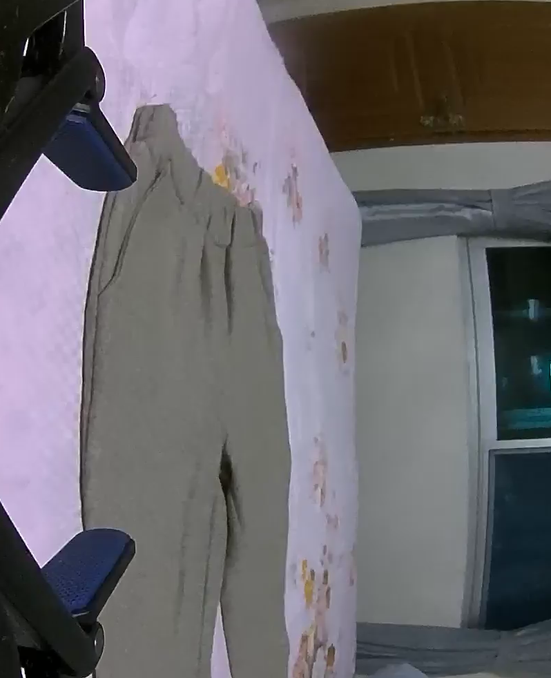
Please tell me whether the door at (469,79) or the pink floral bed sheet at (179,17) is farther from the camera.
door

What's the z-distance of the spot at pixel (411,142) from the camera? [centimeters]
193

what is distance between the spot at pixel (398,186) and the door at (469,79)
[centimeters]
61

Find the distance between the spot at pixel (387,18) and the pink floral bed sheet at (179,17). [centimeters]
206

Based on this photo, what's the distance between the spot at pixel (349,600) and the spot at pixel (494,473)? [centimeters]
85

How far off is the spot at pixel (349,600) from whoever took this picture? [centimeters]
125

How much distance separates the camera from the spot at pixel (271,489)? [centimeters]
58

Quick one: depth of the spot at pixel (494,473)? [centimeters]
179

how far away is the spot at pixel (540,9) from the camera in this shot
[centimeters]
182

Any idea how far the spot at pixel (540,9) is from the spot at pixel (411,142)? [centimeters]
104

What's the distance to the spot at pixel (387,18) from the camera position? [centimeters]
201

